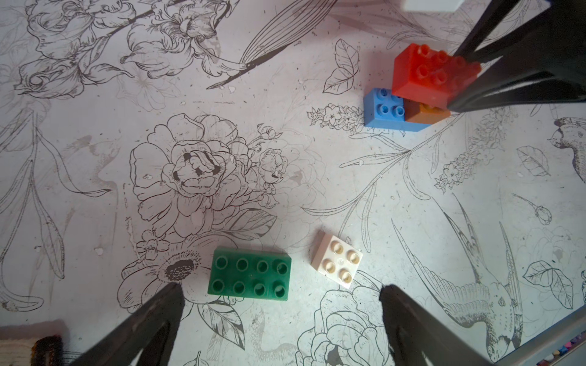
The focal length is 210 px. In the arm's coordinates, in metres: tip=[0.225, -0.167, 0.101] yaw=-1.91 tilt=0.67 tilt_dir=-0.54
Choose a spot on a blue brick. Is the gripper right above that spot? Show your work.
Blue brick: at (384, 109)
Going straight down, the gripper lands at: (270, 264)
Error right in the image: about 0.111 m
Error up in the image: about 0.133 m
Image right, in the arm's axes = (cos(yaw), sin(yaw)) = (cos(-1.91), sin(-1.91)) = (-0.333, -0.943)
Image up, in the arm's axes = (-sin(yaw), cos(yaw)) = (0.943, -0.333)
Move = error right * image right + error up * image up = 0.111 * (-0.333, -0.943) + 0.133 * (0.943, -0.333) = (0.088, -0.149) m
New position = tip + move = (0.225, -0.167) + (0.088, -0.149) = (0.313, -0.316) m
Length of the move = sqrt(0.088^2 + (-0.149)^2) = 0.173 m
Lined up (within 0.02 m)? 0.173 >= 0.02, so no
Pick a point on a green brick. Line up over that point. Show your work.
Green brick: at (250, 277)
Going straight down, the gripper lands at: (270, 264)
Error right in the image: about -0.016 m
Error up in the image: about -0.010 m
Image right, in the arm's axes = (cos(yaw), sin(yaw)) = (cos(-1.91), sin(-1.91)) = (-0.333, -0.943)
Image up, in the arm's axes = (-sin(yaw), cos(yaw)) = (0.943, -0.333)
Move = error right * image right + error up * image up = -0.016 * (-0.333, -0.943) + (-0.010) * (0.943, -0.333) = (-0.004, 0.018) m
New position = tip + move = (0.225, -0.167) + (-0.004, 0.018) = (0.221, -0.149) m
Length of the move = sqrt((-0.004)^2 + 0.018^2) = 0.018 m
Lined up before moving (within 0.02 m)? 0.018 < 0.02, so yes
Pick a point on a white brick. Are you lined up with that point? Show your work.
White brick: at (338, 263)
Going straight down, the gripper lands at: (270, 264)
Error right in the image: about 0.058 m
Error up in the image: about -0.002 m
Image right, in the arm's axes = (cos(yaw), sin(yaw)) = (cos(-1.91), sin(-1.91)) = (-0.333, -0.943)
Image up, in the arm's axes = (-sin(yaw), cos(yaw)) = (0.943, -0.333)
Move = error right * image right + error up * image up = 0.058 * (-0.333, -0.943) + (-0.002) * (0.943, -0.333) = (-0.021, -0.054) m
New position = tip + move = (0.225, -0.167) + (-0.021, -0.054) = (0.204, -0.221) m
Length of the move = sqrt((-0.021)^2 + (-0.054)^2) = 0.058 m
Lined up (within 0.02 m)? 0.058 >= 0.02, so no
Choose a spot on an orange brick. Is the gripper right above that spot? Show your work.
Orange brick: at (426, 114)
Going straight down, the gripper lands at: (270, 264)
Error right in the image: about 0.143 m
Error up in the image: about 0.123 m
Image right, in the arm's axes = (cos(yaw), sin(yaw)) = (cos(-1.91), sin(-1.91)) = (-0.333, -0.943)
Image up, in the arm's axes = (-sin(yaw), cos(yaw)) = (0.943, -0.333)
Move = error right * image right + error up * image up = 0.143 * (-0.333, -0.943) + 0.123 * (0.943, -0.333) = (0.068, -0.176) m
New position = tip + move = (0.225, -0.167) + (0.068, -0.176) = (0.293, -0.343) m
Length of the move = sqrt(0.068^2 + (-0.176)^2) = 0.189 m
Lined up (within 0.02 m)? 0.189 >= 0.02, so no
